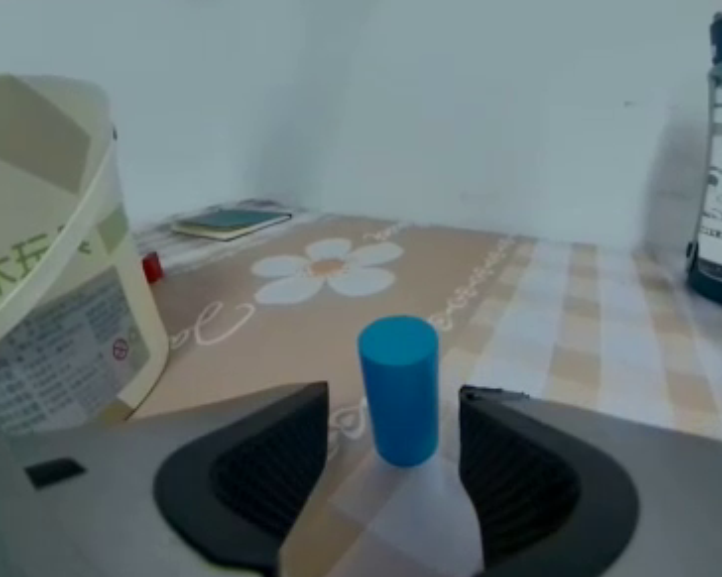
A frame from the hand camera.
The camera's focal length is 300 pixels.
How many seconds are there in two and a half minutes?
There are 150 seconds in two and a half minutes.
Taking 30 centimeters as the threshold, is the tablecloth at pixel <631, 336> beyond it from the camera? (Y/N)
N
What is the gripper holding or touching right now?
Nothing yet
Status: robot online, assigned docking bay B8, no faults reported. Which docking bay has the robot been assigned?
The robot has been assigned docking bay B8.
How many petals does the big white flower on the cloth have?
Five petals
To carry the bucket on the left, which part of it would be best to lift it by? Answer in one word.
Handle
